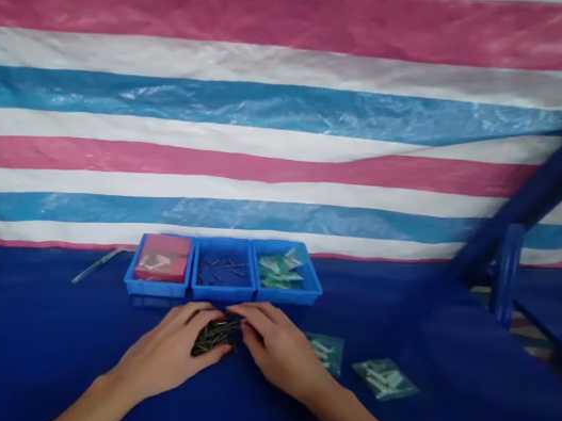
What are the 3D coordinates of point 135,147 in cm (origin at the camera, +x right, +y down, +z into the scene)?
(-22.9, -13.4, 49.2)

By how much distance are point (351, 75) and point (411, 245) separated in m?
0.405

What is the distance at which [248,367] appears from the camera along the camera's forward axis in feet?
1.398

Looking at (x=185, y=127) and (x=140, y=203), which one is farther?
(x=140, y=203)

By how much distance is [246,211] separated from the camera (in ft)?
1.977

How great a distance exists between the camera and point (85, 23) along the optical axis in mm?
341

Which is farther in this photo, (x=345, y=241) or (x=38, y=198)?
(x=345, y=241)

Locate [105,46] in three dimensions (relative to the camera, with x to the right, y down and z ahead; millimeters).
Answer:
(-210, -266, 369)

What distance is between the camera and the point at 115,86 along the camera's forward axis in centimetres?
41.5

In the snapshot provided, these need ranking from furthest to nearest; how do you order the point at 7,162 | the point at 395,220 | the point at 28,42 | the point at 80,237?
the point at 395,220, the point at 80,237, the point at 7,162, the point at 28,42

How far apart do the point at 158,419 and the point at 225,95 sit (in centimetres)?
51.6

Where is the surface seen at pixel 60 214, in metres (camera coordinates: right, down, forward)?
(-0.396, 0.010, 0.529)

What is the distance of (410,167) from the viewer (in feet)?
1.903

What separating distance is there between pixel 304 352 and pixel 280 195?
0.314 m

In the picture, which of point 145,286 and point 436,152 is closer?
point 145,286

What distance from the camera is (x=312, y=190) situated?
0.598m

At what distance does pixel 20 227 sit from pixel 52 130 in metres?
0.248

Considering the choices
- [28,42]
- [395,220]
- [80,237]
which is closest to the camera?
[28,42]

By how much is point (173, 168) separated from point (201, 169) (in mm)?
48

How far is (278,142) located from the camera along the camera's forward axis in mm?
499

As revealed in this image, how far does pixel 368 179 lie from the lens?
0.595 meters

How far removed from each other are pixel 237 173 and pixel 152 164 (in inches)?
5.69

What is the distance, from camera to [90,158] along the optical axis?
494mm
